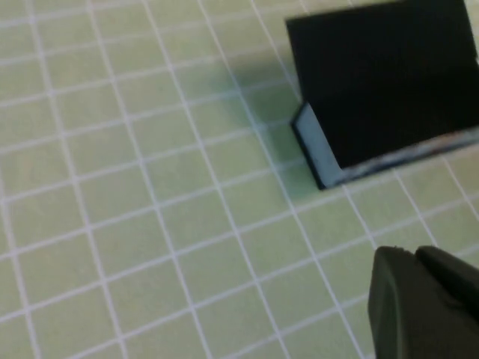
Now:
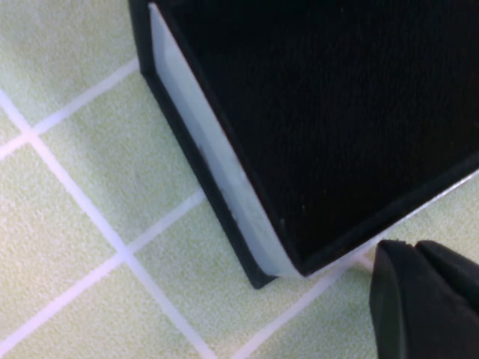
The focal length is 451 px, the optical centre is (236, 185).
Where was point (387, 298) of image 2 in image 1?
on the gripper
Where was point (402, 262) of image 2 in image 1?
on the gripper
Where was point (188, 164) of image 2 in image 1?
[299, 143]
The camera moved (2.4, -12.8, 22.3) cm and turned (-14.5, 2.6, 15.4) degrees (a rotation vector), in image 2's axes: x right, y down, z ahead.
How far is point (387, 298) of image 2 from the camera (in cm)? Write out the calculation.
Same point in image 1: it moves with the camera, so can't triangulate
Estimated depth ≈ 10.0 cm
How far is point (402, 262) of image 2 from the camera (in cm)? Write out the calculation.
Same point in image 1: it moves with the camera, so can't triangulate
Estimated depth ≈ 10.1 cm
